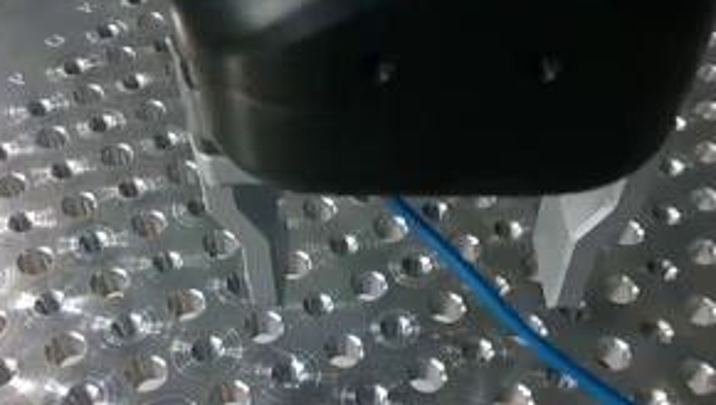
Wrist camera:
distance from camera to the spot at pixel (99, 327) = 176 millimetres
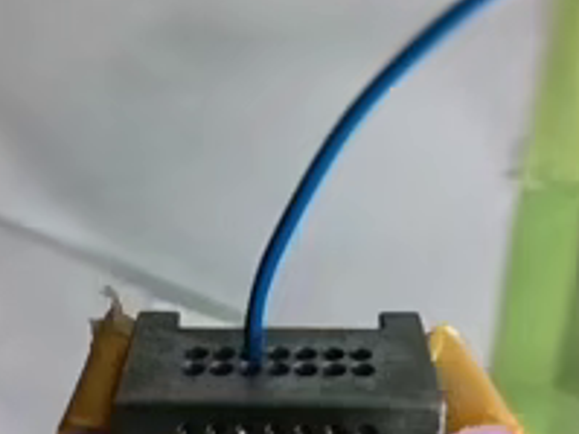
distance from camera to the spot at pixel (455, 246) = 384 millimetres
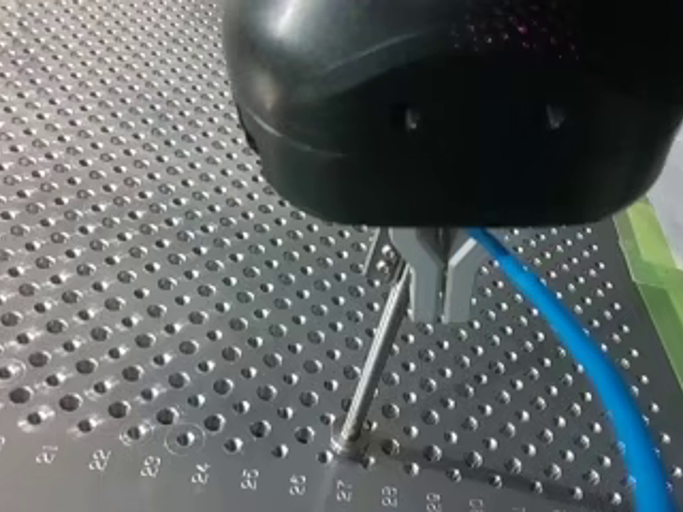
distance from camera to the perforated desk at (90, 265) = 347 millimetres
